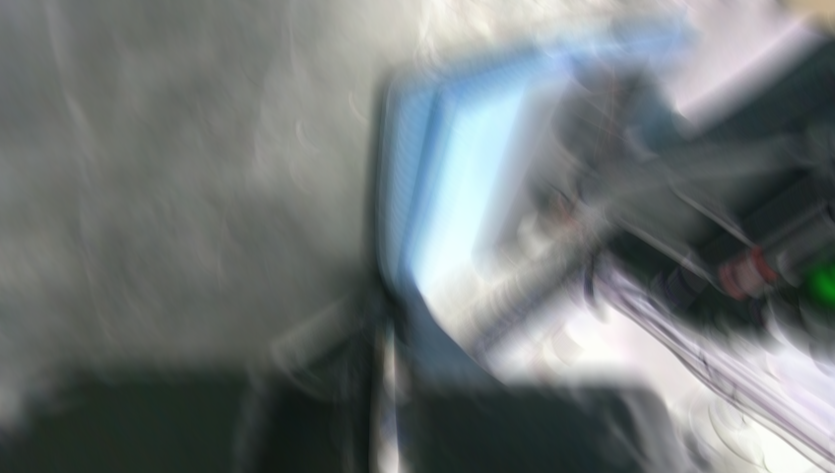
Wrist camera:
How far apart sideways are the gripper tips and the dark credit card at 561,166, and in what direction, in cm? Right by 6.2 cm
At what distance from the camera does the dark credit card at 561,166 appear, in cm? 16.3 cm
